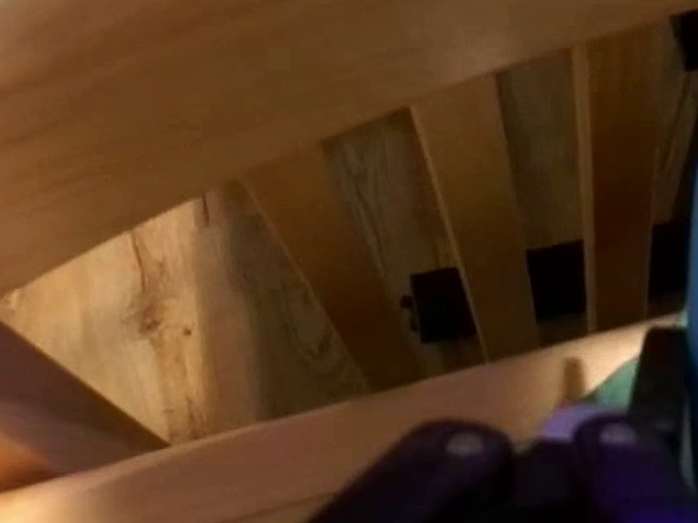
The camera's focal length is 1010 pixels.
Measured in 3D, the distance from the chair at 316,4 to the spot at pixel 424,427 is 10.8 cm.
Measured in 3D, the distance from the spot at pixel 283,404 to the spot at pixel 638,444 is 101.1 cm.
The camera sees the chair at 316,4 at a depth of 20.6 cm.
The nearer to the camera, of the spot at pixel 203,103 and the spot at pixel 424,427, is the spot at pixel 424,427.
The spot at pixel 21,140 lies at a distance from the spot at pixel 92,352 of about 100.2 cm.
